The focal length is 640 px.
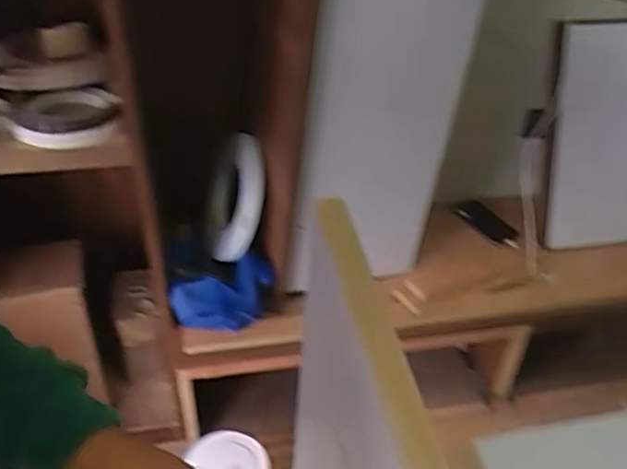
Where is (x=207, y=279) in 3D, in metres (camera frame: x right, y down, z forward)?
(-0.207, 0.088, 1.248)

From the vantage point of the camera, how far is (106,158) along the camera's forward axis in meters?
1.016

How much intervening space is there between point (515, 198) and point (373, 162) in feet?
1.262

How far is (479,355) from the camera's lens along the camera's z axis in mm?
1450

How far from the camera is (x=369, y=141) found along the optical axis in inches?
55.78

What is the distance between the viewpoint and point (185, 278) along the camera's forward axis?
4.145ft

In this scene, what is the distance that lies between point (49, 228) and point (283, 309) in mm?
579

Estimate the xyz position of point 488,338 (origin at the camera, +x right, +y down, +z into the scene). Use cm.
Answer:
(36.1, 21.5, 131.1)

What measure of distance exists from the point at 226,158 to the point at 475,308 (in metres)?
0.601

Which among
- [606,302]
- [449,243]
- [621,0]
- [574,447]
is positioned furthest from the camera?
[449,243]

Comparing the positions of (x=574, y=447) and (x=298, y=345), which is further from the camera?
(x=298, y=345)

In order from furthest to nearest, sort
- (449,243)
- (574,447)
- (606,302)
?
(449,243)
(606,302)
(574,447)

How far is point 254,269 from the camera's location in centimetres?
127.1

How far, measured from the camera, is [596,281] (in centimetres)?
132.3

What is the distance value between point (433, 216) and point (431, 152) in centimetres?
24.4

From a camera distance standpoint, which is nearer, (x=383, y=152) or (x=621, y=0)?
(x=621, y=0)

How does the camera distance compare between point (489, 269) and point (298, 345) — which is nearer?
point (298, 345)

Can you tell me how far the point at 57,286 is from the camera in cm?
128.6

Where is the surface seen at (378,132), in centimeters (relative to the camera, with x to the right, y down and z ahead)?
(14.0, -22.1, 137.5)

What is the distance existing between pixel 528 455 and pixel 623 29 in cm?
96.7

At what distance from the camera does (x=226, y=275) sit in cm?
129.2

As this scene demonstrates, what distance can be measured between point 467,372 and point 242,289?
0.633m

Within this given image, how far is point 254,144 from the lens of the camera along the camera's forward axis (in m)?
1.324
